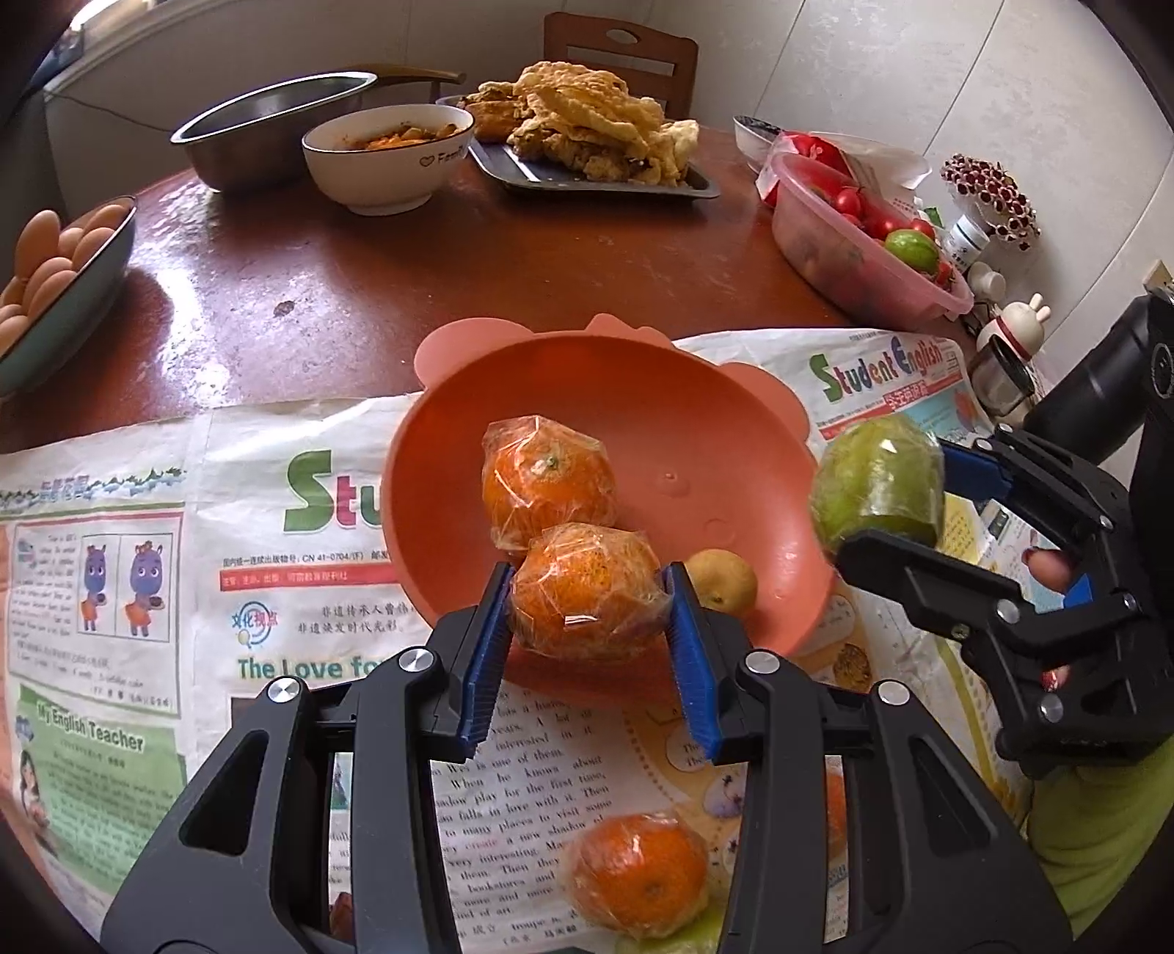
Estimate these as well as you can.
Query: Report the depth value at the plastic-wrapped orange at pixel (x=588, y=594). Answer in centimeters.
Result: 9.8 centimeters
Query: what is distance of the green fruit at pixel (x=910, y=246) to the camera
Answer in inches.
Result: 9.7 inches
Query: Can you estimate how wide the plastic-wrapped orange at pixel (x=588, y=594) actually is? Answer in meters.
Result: 0.037 meters
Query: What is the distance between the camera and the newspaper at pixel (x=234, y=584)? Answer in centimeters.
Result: 11.5 centimeters
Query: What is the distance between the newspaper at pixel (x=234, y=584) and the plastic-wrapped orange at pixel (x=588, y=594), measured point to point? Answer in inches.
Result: 4.8 inches
